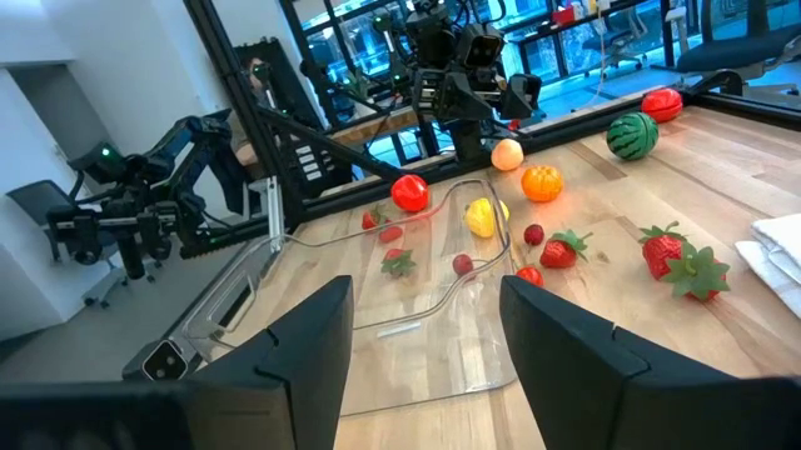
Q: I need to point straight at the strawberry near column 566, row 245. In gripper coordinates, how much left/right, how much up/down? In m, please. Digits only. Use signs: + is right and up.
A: [0.151, -0.101]
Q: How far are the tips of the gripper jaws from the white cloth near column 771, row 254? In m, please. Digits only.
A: 0.320
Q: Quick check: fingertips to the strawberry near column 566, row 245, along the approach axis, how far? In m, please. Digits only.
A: 0.261
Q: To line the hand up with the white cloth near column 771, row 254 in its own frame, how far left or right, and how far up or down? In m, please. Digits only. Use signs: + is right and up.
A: [0.262, -0.068]
